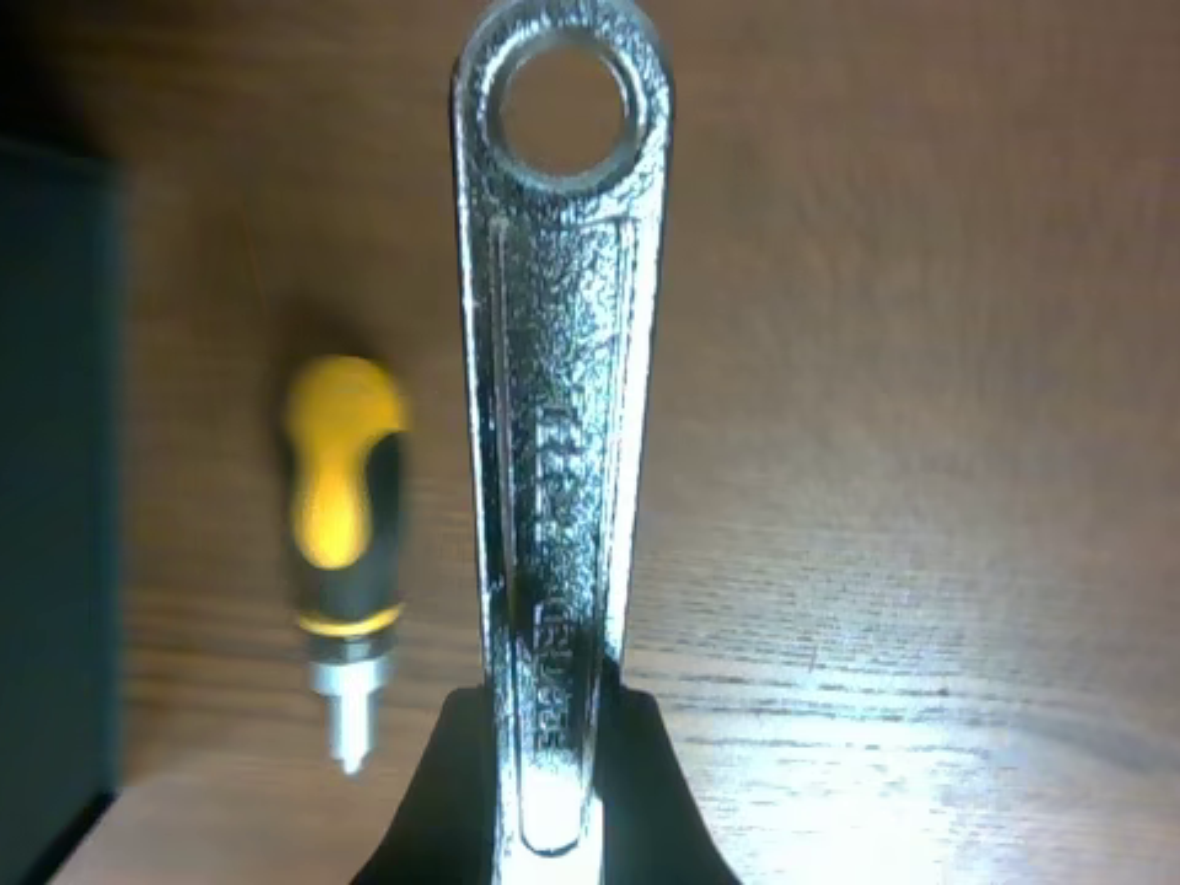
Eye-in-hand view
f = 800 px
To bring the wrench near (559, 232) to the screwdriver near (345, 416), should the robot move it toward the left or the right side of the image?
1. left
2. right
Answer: 1.
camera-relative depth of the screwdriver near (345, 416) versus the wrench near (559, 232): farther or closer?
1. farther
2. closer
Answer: 1.
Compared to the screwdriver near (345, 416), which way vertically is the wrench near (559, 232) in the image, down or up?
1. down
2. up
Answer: 2.
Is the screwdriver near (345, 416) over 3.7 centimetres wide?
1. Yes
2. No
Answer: 2.
